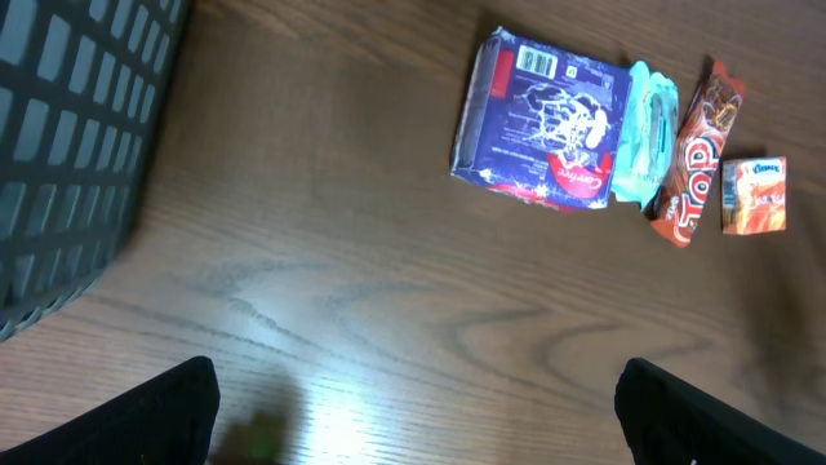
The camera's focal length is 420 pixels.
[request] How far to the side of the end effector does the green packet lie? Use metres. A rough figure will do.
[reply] 0.21 m to the right
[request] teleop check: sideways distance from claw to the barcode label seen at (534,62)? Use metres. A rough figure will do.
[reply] 0.09 m to the right
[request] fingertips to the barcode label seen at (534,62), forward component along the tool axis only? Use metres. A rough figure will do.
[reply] About 0.28 m
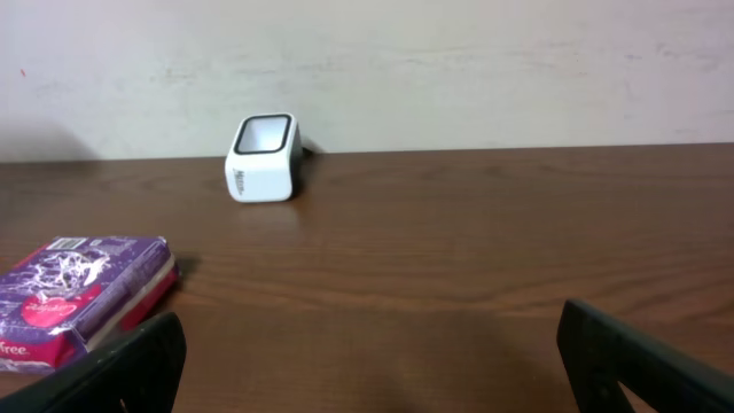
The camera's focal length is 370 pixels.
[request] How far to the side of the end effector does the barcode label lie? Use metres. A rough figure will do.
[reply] 0.29 m to the left
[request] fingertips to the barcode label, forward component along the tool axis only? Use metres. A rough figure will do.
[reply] About 0.23 m
